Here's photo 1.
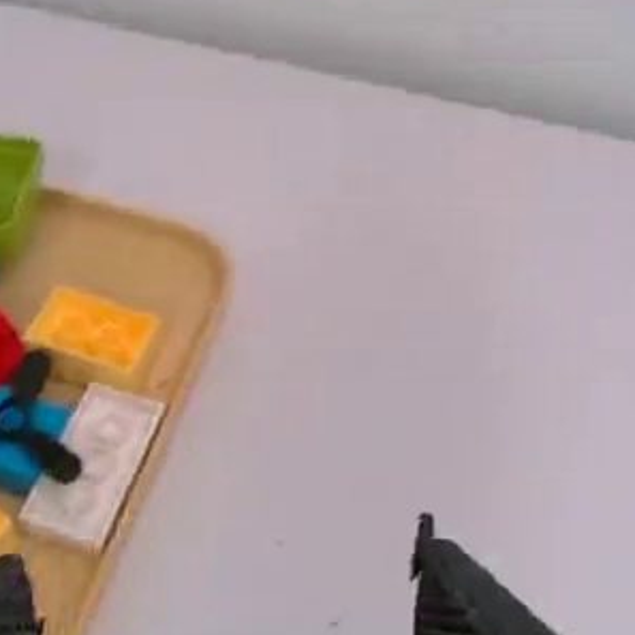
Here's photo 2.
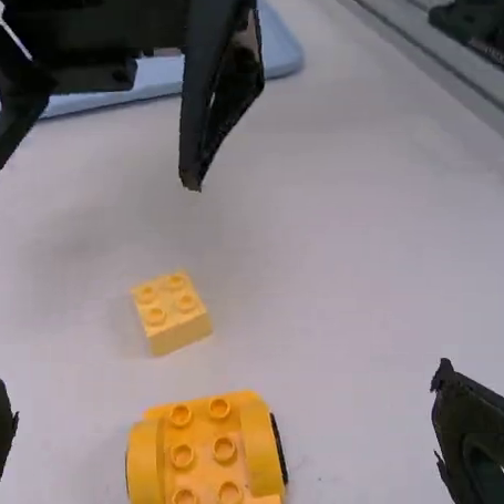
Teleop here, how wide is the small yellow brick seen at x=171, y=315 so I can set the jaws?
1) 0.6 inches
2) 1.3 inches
2

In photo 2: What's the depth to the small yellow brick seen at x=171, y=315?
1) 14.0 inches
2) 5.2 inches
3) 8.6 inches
3

